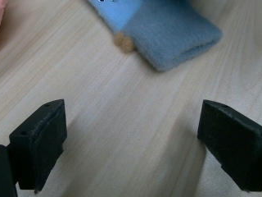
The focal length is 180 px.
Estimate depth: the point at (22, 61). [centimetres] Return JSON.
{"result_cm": 12.2}

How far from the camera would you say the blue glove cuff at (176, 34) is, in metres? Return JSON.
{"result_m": 0.121}

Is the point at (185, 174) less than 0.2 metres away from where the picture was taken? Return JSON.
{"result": true}

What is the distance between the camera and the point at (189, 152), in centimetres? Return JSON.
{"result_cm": 10.4}

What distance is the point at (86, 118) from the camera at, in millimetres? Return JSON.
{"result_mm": 108}

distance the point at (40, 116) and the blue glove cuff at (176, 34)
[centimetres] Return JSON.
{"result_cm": 9.9}

